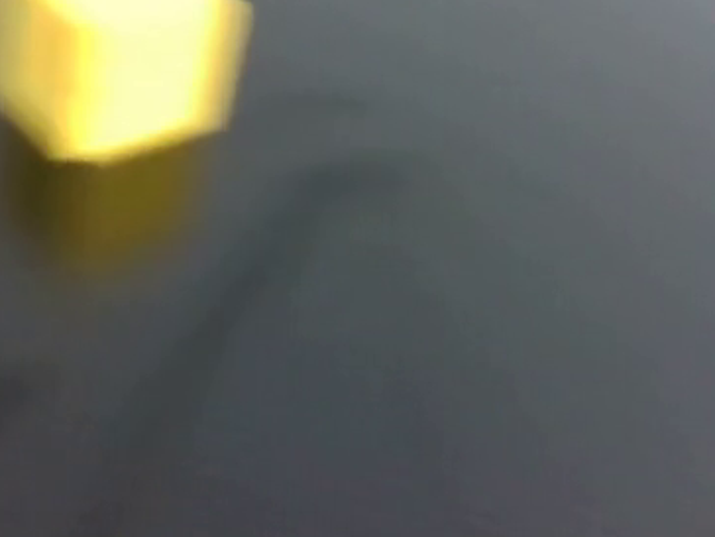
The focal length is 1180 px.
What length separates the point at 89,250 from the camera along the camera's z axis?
0.236 meters

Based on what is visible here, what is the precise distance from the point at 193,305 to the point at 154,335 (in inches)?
0.45

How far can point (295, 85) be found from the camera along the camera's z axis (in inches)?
11.72

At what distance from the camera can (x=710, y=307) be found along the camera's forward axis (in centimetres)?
25.8

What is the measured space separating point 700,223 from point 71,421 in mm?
155

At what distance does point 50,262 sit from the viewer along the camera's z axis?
0.758 feet

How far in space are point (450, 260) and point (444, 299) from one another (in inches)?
0.51

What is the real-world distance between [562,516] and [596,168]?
0.109 m

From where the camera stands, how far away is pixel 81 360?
21.4cm

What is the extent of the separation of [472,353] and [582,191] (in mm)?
67

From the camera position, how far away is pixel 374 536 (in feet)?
0.647

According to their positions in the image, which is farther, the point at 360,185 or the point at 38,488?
the point at 360,185

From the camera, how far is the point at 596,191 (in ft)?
0.929

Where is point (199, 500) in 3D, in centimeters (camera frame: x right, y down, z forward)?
(-2.6, 3.8, 19.6)

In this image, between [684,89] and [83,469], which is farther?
[684,89]

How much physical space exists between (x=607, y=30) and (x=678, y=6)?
0.107 ft

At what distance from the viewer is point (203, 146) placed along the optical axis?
0.885ft

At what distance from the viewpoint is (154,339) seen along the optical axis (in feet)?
0.726

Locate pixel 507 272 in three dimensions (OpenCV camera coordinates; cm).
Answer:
(3.2, 0.1, 25.5)

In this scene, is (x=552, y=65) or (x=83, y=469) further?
(x=552, y=65)

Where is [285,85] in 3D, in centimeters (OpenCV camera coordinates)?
(-1.8, -4.6, 29.7)
